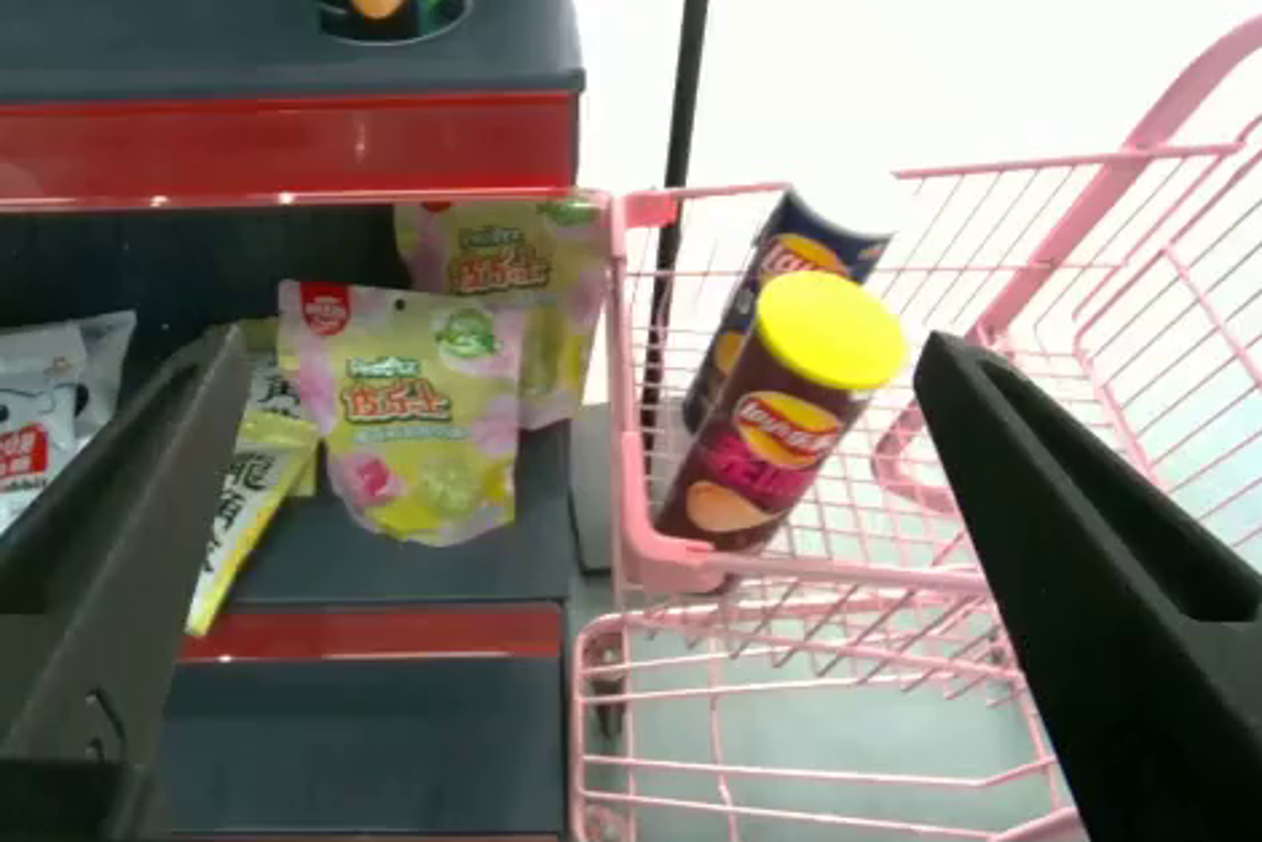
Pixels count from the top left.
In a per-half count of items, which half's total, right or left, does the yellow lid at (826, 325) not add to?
left
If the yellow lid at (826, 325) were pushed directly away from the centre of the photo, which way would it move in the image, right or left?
right
